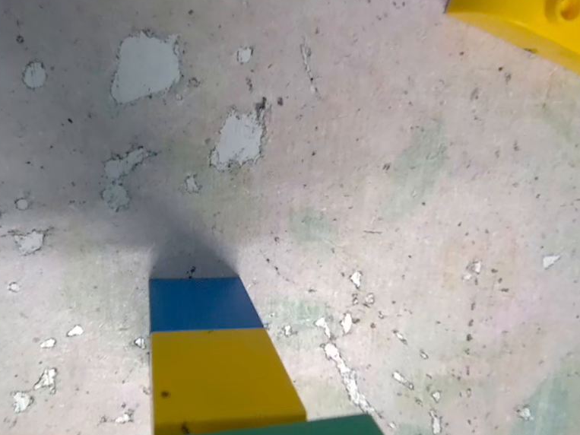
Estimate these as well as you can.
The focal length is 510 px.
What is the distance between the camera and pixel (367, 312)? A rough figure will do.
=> The depth is 19 cm.
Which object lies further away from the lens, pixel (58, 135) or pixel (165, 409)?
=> Pixel (58, 135).
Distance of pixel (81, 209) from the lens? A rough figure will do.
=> 16 cm from the camera.
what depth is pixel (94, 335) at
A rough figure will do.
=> Estimated at 17 cm.
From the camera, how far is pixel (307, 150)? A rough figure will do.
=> Depth: 17 cm.
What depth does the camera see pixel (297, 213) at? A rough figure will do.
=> It's about 17 cm away.
